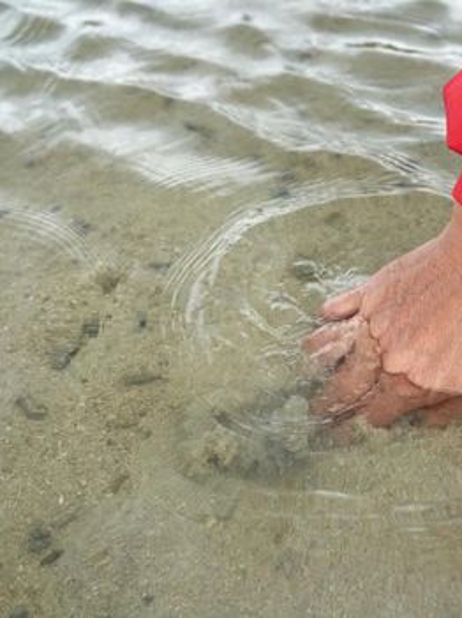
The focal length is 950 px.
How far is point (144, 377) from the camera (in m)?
0.562
